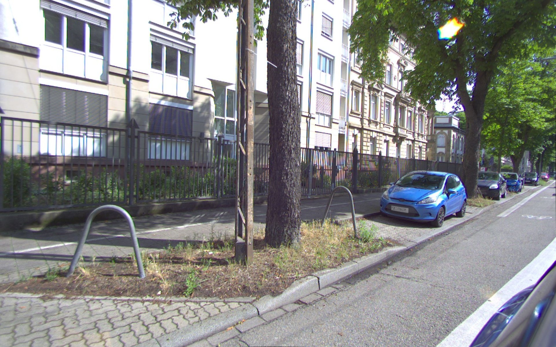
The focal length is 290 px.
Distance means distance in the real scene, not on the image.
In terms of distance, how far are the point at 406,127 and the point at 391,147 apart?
11.1 ft

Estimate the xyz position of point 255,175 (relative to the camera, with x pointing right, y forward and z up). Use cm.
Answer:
(-26, 387, -7)

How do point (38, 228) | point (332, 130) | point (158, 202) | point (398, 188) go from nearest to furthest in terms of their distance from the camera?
point (38, 228)
point (158, 202)
point (398, 188)
point (332, 130)

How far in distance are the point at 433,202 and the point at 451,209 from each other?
3.99 ft

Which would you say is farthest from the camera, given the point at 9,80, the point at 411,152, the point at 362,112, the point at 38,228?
the point at 411,152

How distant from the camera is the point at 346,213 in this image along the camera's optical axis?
842 cm

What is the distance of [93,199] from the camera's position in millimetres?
7797

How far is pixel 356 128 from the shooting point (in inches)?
989

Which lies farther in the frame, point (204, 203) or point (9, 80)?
point (9, 80)

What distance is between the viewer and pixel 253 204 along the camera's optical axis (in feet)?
13.0

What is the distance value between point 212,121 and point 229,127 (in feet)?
11.7

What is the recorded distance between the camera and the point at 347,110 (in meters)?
24.2

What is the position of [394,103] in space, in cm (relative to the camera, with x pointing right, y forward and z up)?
(1263, 3028, 673)

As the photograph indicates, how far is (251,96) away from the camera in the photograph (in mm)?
3820

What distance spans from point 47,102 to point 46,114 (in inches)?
16.0

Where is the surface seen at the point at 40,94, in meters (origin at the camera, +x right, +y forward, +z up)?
(-8.31, 10.23, 2.58)

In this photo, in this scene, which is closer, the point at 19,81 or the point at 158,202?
the point at 158,202

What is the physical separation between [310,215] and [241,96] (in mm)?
4639

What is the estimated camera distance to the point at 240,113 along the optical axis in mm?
3944

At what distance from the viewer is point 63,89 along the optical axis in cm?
1070

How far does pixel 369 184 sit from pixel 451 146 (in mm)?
37444

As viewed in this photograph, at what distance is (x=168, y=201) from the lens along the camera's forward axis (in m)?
7.56

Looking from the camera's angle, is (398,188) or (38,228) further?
(398,188)
